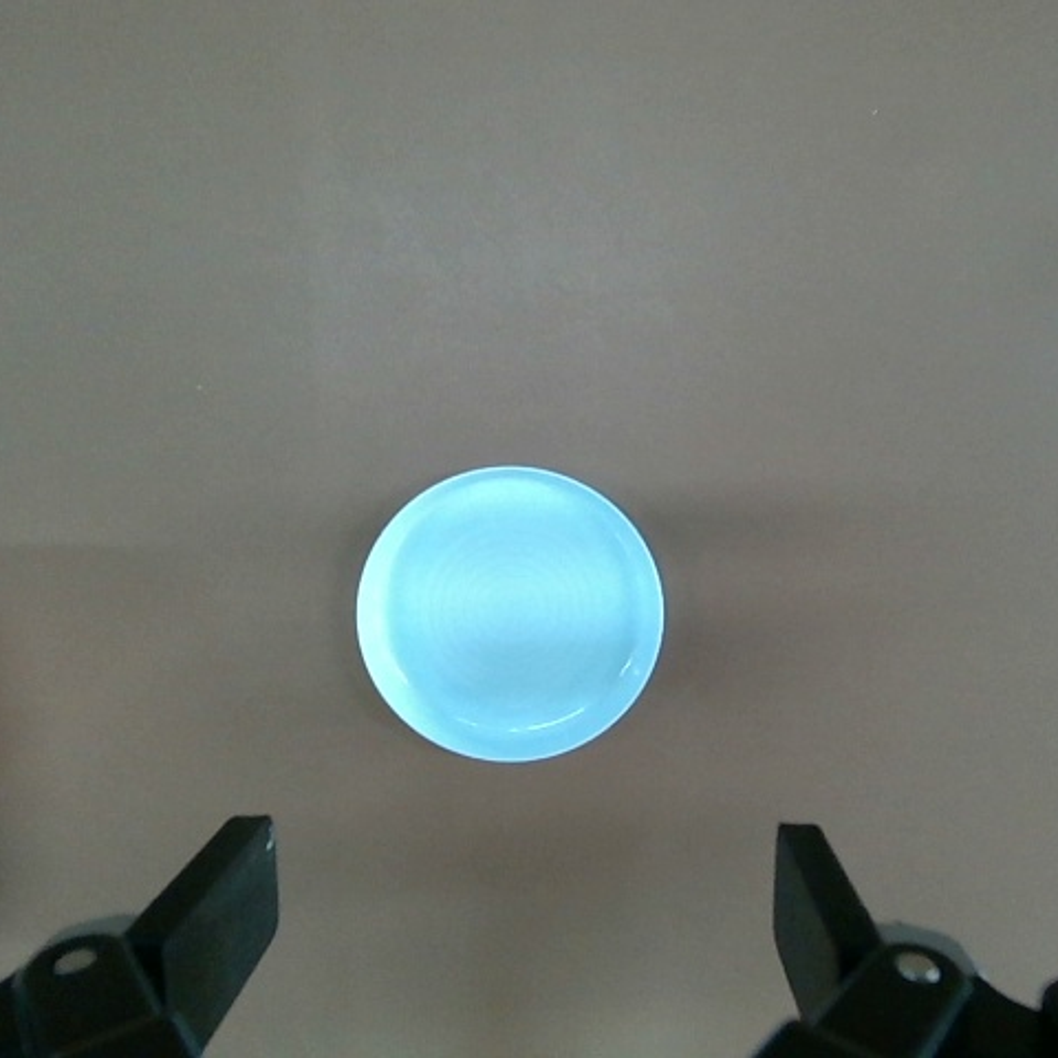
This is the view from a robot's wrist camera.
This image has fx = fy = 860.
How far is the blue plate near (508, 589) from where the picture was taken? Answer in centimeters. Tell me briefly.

Seen from the camera, the blue plate near (508, 589) lies at a depth of 53.1 centimeters.

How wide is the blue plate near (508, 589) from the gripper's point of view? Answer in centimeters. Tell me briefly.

The estimated width of the blue plate near (508, 589) is 18.5 centimeters.

